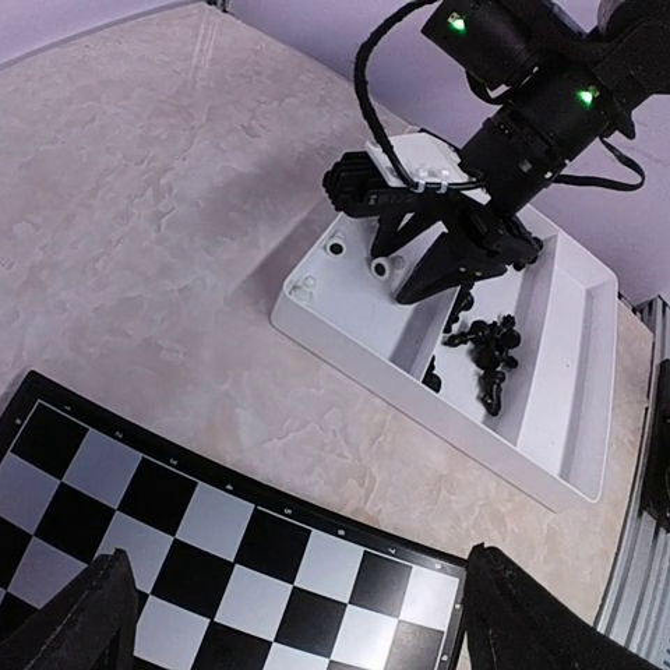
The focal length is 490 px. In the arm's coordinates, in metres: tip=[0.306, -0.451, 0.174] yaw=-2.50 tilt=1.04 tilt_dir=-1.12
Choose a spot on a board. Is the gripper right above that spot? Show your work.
Board: at (257, 579)
Spot straight below the gripper: (206, 597)
Gap right in the picture ~ 0.025 m
Gap up in the picture ~ 0.010 m
Picture right, in the arm's axes = (cos(yaw), sin(yaw)) = (cos(-2.50), sin(-2.50)) = (-0.801, -0.598)
Picture up, in the arm's axes = (-sin(yaw), cos(yaw)) = (0.598, -0.801)
Move = gap right * picture right + gap up * picture up = 0.025 * (-0.801, -0.598) + 0.010 * (0.598, -0.801) = (-0.014, -0.023) m
Target = tip + move = (0.306, -0.451) + (-0.014, -0.023) = (0.292, -0.474) m
Distance to move = sqrt((-0.014)**2 + (-0.023)**2) = 0.027 m
Lined up (within 0.02 m)? 0.027 >= 0.02, so no
